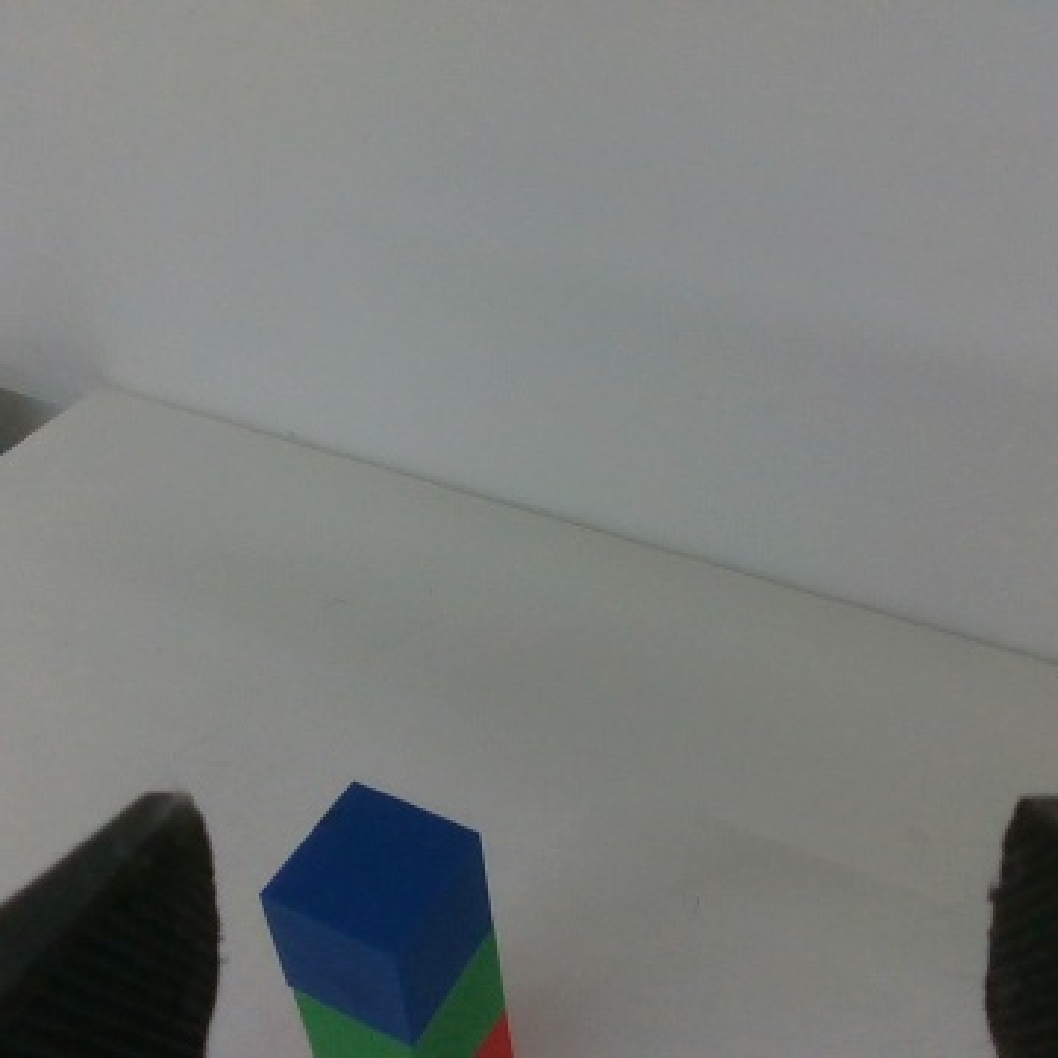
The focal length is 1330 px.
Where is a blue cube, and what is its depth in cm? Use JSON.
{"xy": [368, 889], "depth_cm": 38.9}
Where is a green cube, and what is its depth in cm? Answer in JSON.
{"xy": [454, 1012], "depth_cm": 41.6}
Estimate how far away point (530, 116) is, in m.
0.634
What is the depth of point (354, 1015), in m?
0.410
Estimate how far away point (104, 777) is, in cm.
62.8
